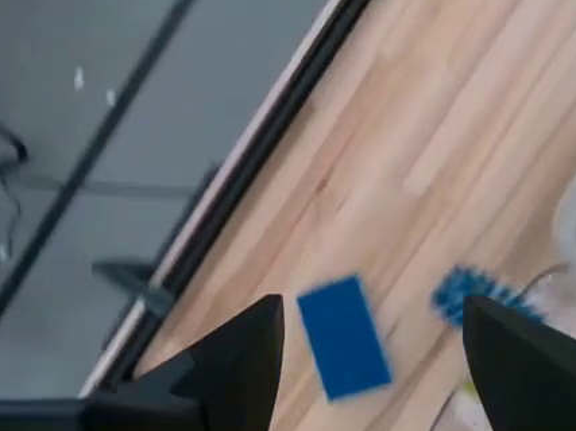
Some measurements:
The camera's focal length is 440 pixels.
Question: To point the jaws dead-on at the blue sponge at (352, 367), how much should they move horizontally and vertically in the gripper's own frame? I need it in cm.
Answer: It's 0.4cm to the right and 19.0cm down in the gripper's frame.

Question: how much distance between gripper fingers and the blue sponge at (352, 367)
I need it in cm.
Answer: Looks like 30.7cm.

